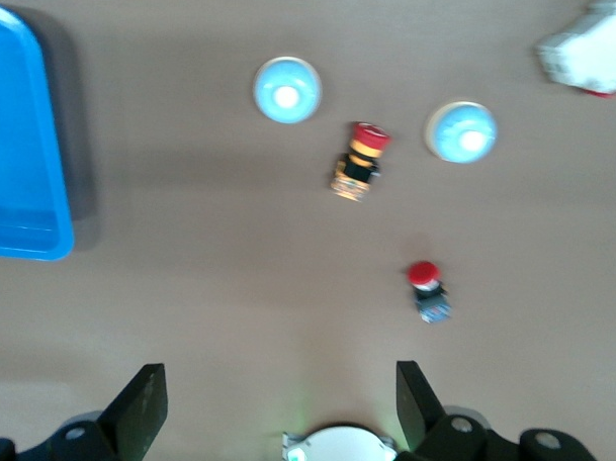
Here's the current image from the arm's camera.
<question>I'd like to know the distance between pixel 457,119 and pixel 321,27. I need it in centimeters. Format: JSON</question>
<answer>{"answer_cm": 15.8}</answer>
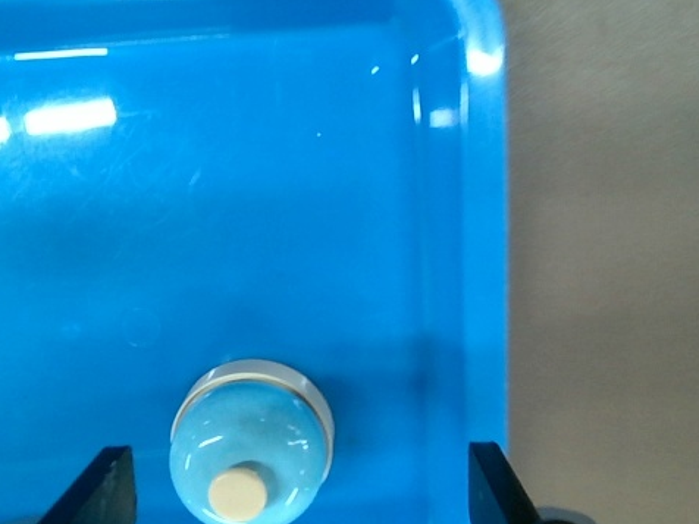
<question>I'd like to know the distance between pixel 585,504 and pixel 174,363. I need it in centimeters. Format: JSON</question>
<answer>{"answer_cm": 18.2}</answer>
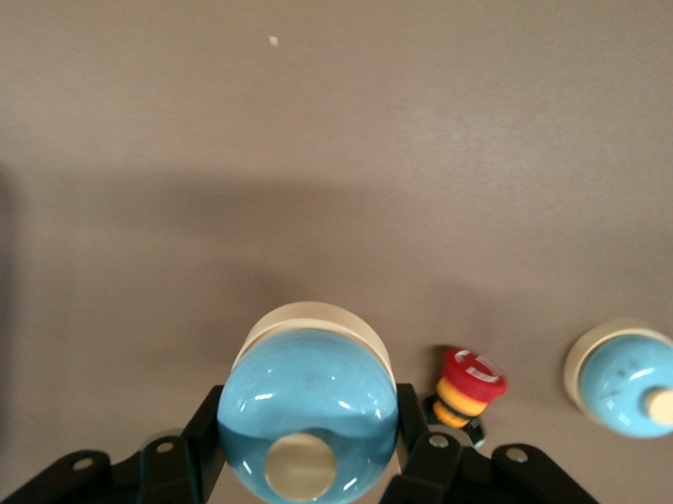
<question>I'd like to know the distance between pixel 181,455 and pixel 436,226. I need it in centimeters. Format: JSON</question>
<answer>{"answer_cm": 17.8}</answer>
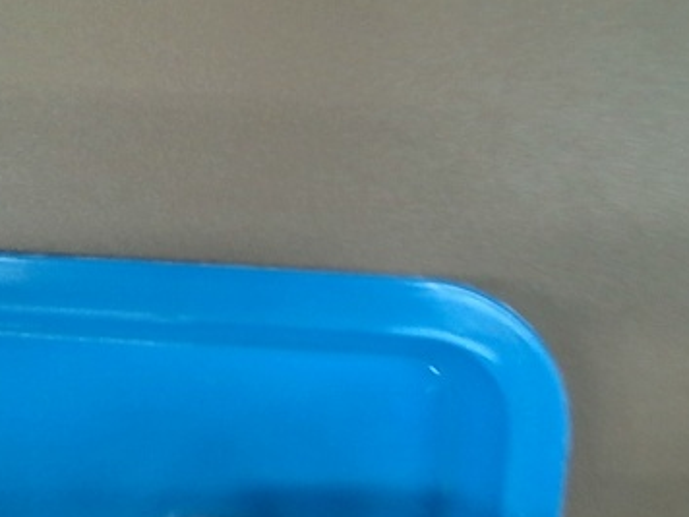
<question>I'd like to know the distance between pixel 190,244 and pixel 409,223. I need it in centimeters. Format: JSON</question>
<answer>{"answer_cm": 6.1}</answer>
